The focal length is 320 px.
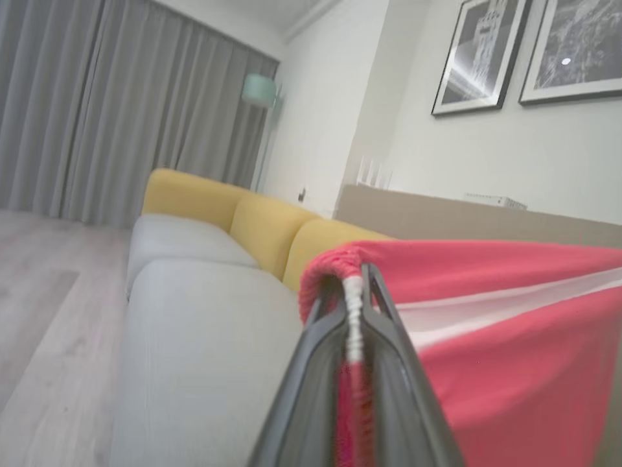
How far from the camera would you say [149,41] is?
3071mm

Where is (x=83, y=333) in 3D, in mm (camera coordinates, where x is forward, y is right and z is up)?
(1326, -893, -395)

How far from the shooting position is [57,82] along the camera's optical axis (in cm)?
285.2

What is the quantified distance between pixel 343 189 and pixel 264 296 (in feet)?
3.092

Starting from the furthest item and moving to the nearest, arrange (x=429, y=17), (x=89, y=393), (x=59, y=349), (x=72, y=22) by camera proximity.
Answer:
1. (x=72, y=22)
2. (x=429, y=17)
3. (x=59, y=349)
4. (x=89, y=393)

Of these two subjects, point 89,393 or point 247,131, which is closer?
point 89,393

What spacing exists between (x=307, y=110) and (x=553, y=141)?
1.882 metres

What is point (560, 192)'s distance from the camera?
1.031 meters

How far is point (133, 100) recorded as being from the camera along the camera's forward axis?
3.108m

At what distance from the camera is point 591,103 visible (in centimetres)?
99.2

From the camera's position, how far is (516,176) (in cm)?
120.0

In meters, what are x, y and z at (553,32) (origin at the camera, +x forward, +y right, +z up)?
(1.137, 0.949, 0.800)

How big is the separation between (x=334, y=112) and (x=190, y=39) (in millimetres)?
1962

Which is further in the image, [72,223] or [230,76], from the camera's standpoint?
[230,76]

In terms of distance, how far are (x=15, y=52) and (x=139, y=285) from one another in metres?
2.796

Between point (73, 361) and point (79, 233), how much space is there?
75.29 inches

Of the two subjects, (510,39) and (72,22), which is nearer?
(510,39)

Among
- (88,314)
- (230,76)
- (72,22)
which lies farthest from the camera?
(230,76)

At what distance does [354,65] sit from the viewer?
6.735 ft

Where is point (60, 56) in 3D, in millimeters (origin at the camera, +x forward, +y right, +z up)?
(2823, -2052, 1459)

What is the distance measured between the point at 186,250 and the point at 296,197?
3.565 feet

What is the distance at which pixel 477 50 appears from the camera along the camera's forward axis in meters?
1.473

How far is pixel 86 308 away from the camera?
153.2 cm
